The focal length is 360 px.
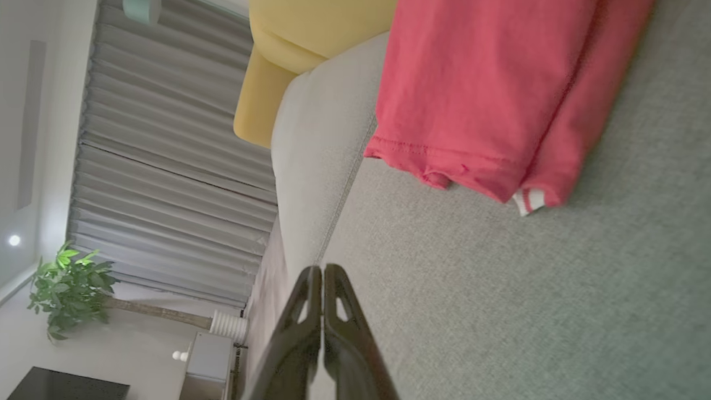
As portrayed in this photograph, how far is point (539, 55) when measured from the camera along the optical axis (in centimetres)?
16.3

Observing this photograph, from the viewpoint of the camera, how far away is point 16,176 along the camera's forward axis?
2920mm

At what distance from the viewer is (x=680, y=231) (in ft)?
0.392

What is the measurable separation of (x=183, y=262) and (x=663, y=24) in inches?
170.79

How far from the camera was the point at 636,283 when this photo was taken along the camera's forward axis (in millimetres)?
124

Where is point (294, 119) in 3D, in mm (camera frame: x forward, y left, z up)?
(1417, 238, 308)

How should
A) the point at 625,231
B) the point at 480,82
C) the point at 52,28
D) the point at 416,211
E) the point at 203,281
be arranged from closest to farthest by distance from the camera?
1. the point at 625,231
2. the point at 480,82
3. the point at 416,211
4. the point at 52,28
5. the point at 203,281

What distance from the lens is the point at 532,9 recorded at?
0.169 meters

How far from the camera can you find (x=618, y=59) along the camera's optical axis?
150 mm

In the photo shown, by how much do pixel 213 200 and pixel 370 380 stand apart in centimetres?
400.5

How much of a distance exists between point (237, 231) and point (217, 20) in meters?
2.055

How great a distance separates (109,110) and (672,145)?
4.129 meters

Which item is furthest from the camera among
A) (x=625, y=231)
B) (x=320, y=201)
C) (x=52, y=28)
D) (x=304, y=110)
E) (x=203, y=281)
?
(x=203, y=281)

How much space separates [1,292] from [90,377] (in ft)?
4.592

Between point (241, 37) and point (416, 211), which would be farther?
point (241, 37)

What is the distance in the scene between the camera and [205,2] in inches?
129.09

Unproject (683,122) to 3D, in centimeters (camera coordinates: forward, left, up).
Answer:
(13.0, -10.9, 2.5)

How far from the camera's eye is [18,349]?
2.417m

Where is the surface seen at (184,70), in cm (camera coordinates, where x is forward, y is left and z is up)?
(339.1, 161.3, 122.3)

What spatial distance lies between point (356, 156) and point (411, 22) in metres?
0.366

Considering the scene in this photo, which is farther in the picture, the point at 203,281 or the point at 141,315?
the point at 203,281

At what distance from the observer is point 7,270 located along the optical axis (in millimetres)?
3041

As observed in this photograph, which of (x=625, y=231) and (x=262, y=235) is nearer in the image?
(x=625, y=231)
